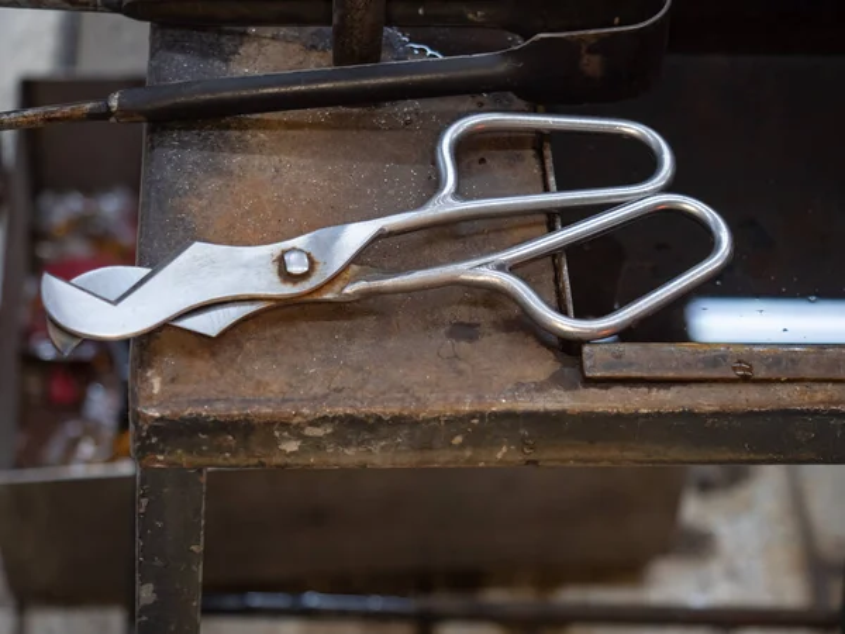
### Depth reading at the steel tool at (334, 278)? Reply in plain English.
The depth at the steel tool at (334, 278) is 26.4 inches.

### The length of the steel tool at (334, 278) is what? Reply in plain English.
The span of the steel tool at (334, 278) along its longest direction is 10.6 inches.

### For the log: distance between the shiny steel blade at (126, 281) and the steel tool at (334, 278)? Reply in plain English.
The estimated distance from the steel tool at (334, 278) to the shiny steel blade at (126, 281) is 3.3 inches.

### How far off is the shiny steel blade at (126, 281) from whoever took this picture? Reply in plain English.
The camera is separated from the shiny steel blade at (126, 281) by 26.2 inches.

